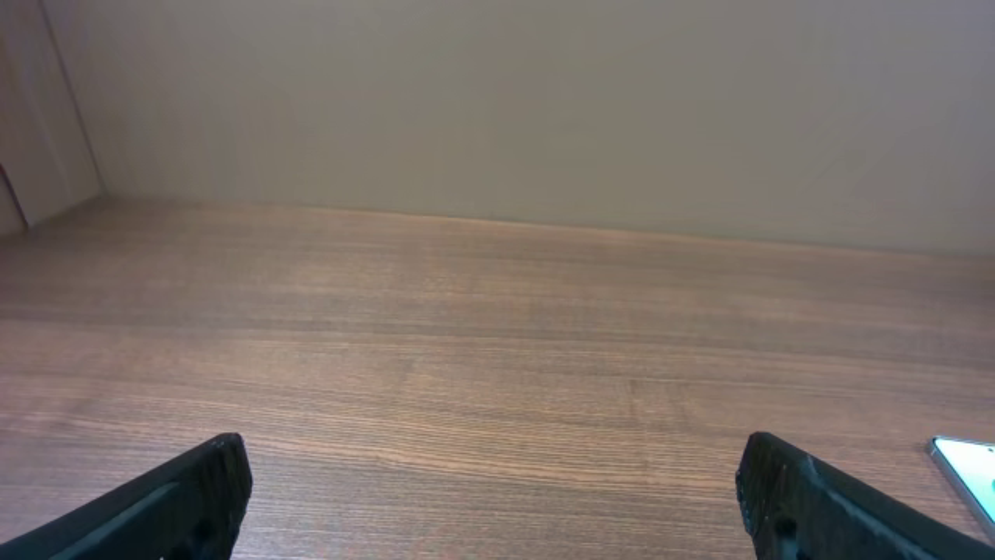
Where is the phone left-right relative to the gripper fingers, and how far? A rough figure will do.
Right by 31 centimeters.
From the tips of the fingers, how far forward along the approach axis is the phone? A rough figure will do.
Roughly 17 centimeters.
